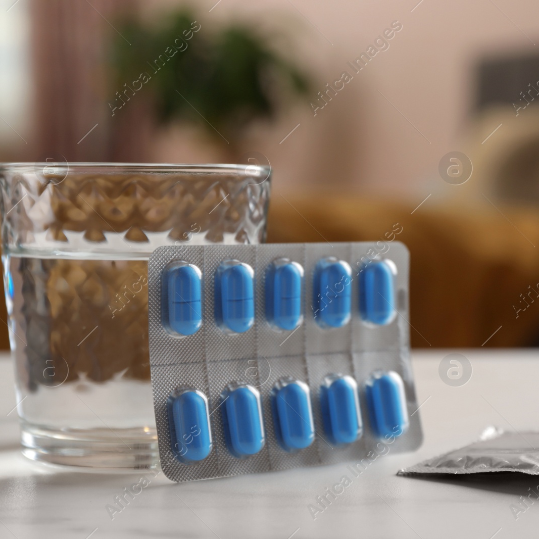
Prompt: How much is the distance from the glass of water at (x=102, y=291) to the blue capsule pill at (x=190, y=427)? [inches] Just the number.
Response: 2.0

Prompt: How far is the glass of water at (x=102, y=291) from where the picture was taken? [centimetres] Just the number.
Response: 37.2

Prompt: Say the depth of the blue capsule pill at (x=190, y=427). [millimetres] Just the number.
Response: 353

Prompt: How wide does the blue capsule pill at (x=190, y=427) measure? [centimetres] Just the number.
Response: 1.0

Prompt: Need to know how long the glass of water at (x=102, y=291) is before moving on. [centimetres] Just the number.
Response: 9.1

